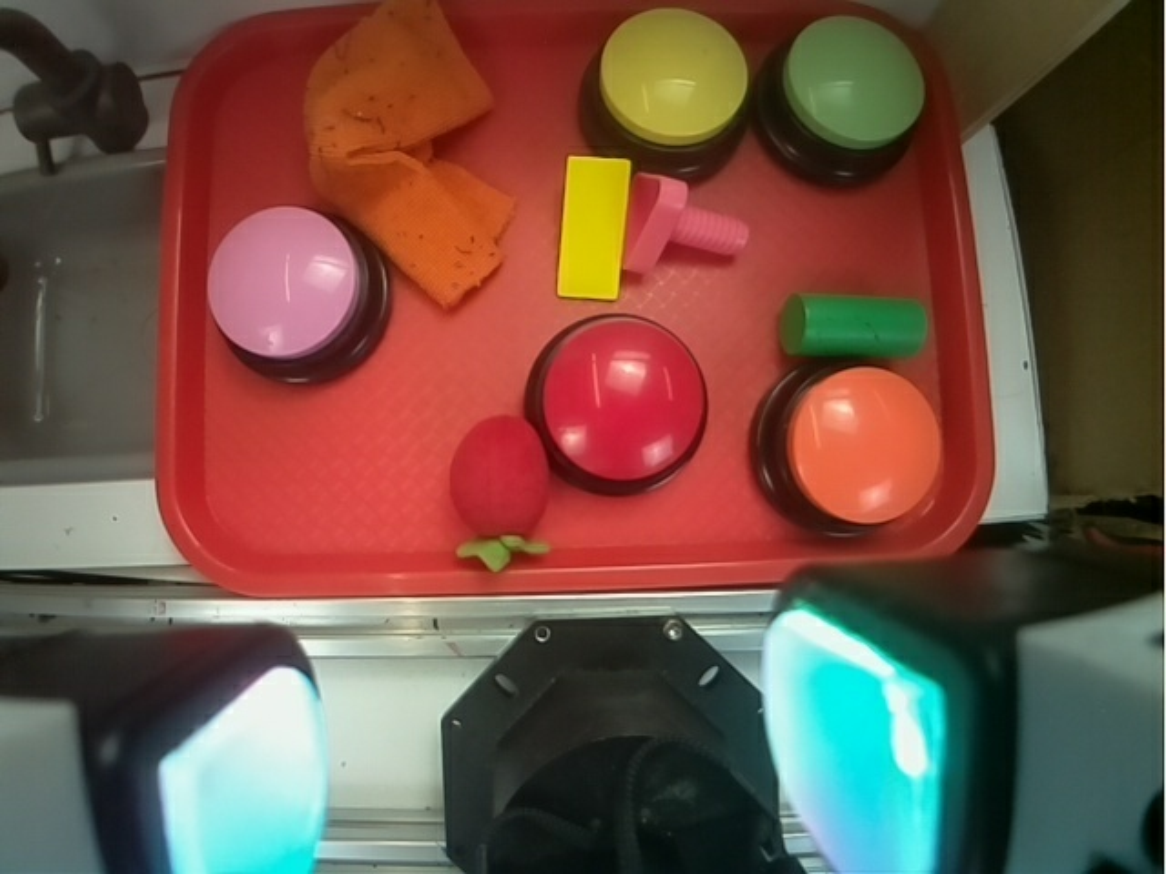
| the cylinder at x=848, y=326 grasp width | 2.7 cm |
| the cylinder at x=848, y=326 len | 6.9 cm |
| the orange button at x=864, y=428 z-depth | 26.4 cm |
